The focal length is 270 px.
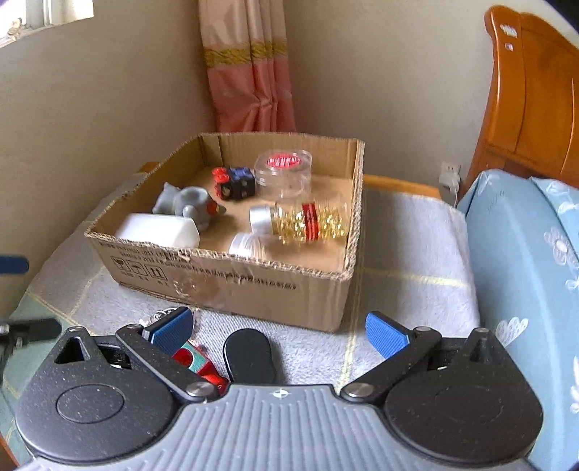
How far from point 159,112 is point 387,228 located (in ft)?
1.939

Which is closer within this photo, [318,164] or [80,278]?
[80,278]

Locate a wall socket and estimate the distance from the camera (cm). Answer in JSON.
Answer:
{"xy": [449, 174], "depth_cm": 90.4}

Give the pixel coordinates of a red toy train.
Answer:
(195,362)

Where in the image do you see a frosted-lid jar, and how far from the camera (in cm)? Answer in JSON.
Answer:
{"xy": [246, 245], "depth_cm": 21.5}

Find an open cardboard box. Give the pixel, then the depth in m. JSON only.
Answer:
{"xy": [253, 286], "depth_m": 0.197}

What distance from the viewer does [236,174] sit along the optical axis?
33.9 cm

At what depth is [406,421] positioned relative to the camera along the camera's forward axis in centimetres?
4.2

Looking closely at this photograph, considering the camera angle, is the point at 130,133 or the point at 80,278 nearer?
the point at 80,278

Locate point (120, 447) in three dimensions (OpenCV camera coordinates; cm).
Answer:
(-3.0, 3.7, 3.3)

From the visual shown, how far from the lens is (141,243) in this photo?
201mm

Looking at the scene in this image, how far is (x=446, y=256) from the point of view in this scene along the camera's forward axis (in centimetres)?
27.8

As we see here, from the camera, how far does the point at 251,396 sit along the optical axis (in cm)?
5.5

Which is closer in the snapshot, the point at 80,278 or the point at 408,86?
the point at 80,278

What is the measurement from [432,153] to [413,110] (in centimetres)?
19.1

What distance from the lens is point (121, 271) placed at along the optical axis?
245mm

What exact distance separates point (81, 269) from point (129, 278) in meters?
0.116

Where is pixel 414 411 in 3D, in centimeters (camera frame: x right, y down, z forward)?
(2.9, 3.5, 4.5)

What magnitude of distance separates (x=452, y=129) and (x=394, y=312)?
94.1cm

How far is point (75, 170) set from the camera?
38.3 centimetres

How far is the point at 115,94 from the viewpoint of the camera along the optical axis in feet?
1.366
